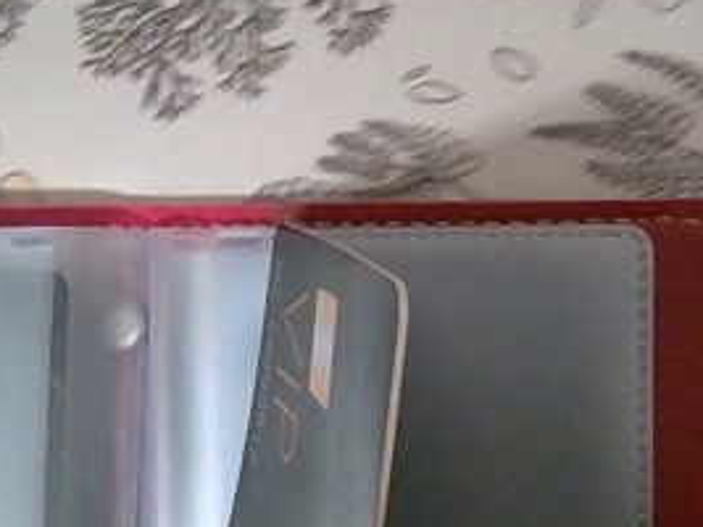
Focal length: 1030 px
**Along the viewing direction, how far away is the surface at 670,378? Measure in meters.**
The surface at 670,378 sits about 0.112 meters away.

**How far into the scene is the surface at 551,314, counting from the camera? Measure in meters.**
I'd say 0.115 meters.

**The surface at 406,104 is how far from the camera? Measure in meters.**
About 0.130 meters from the camera.

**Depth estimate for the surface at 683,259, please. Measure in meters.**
I'd estimate 0.114 meters.

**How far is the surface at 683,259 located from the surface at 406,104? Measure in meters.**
About 0.039 meters apart.

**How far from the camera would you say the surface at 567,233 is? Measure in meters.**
0.117 meters or so.

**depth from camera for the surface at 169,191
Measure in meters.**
It's about 0.139 meters away.

